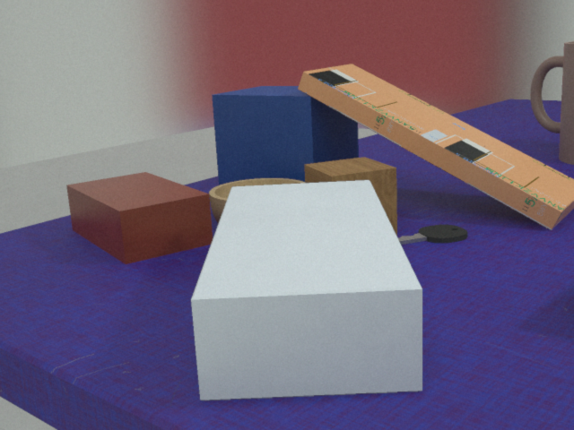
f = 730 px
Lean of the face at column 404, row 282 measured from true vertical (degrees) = 89
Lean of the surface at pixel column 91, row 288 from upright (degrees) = 90
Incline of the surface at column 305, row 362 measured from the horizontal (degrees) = 90
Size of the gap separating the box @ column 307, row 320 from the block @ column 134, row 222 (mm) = 25
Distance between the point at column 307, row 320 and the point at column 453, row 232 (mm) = 203
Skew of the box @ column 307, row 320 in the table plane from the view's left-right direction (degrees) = 90
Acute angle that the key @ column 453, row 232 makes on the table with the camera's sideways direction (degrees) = 19
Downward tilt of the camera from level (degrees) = 15
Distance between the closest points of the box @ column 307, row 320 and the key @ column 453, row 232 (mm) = 9
